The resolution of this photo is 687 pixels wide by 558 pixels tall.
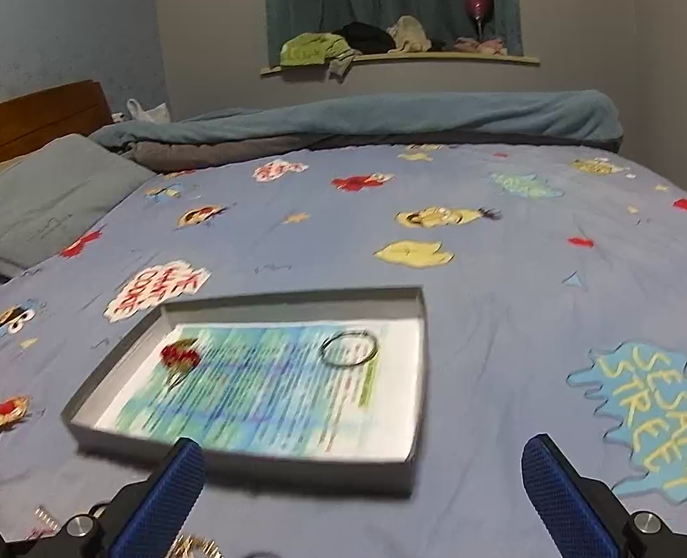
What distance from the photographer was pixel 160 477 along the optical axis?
8.1 centimetres

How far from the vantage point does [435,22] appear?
232.0cm

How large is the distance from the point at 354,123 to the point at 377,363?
1.007m

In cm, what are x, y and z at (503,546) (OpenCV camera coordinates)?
(8.5, 13.9, 16.3)

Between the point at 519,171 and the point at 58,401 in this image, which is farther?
the point at 519,171

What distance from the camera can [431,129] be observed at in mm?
1108

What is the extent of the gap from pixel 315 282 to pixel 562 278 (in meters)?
0.283

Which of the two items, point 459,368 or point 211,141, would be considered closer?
point 459,368

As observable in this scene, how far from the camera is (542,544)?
157 millimetres

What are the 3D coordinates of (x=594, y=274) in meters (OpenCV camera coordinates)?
(0.284, -0.013, 0.388)

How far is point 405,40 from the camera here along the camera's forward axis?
6.828 ft

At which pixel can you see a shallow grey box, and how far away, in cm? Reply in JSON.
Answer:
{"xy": [249, 470], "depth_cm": 21.7}

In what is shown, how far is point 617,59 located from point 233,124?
2.217 m

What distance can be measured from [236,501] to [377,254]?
1.158 ft

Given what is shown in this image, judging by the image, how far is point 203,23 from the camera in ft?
6.553

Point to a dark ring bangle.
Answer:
[350, 347]

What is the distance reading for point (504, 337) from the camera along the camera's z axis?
0.319 m

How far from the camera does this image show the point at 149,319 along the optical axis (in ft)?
1.316

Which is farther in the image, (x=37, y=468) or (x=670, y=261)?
(x=670, y=261)
